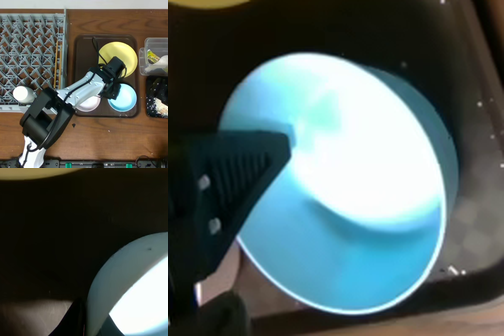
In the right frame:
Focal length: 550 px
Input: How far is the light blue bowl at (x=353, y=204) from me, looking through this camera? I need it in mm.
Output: 289 mm
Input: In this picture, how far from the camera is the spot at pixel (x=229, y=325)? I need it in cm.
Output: 9.4 cm
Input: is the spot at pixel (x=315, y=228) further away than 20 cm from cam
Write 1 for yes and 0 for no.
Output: 1
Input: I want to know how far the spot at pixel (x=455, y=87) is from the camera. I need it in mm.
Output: 252 mm
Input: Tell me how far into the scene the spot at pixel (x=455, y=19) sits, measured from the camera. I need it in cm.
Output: 24.4 cm
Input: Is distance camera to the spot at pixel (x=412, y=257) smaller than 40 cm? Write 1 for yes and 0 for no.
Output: 1
